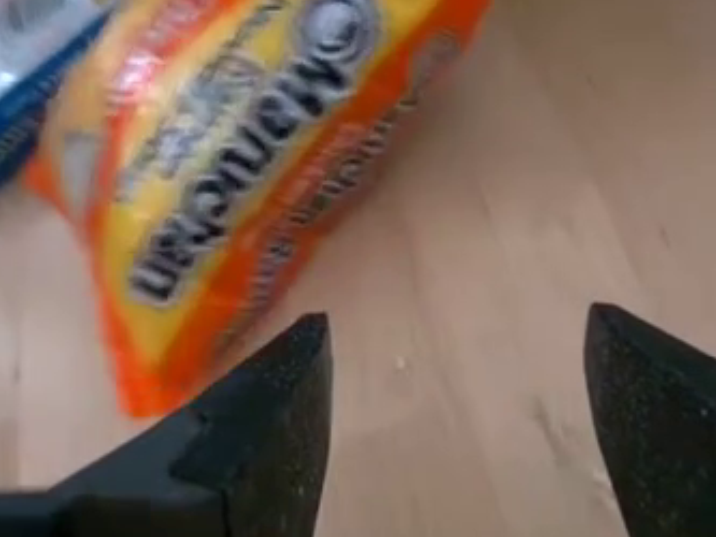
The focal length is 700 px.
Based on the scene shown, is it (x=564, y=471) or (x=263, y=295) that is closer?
(x=564, y=471)

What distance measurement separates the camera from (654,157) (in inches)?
6.66

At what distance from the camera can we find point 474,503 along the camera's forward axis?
0.529 feet

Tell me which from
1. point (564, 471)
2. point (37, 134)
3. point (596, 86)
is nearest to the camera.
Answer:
point (564, 471)

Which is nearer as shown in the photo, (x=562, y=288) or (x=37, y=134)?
(x=562, y=288)

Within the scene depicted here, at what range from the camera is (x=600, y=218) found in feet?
0.56

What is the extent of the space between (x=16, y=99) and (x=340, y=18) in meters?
0.14

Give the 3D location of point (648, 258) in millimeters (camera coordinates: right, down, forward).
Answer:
(69, -2, 162)

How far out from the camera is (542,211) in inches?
7.00

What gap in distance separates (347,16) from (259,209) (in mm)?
54

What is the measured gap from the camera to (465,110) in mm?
199

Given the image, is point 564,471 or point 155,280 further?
point 155,280

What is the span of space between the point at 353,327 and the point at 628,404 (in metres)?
0.11

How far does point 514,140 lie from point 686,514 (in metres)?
0.13

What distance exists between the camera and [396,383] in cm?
18.0

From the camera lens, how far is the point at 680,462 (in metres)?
0.08

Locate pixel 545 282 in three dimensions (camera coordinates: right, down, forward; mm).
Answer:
(47, 3, 171)

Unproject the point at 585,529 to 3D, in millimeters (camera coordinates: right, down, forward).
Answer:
(49, 55, 149)

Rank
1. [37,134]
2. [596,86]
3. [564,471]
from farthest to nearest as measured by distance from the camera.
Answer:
[37,134]
[596,86]
[564,471]

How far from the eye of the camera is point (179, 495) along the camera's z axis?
5.7cm

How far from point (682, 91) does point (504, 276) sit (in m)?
0.07

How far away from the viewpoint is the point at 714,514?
0.07m
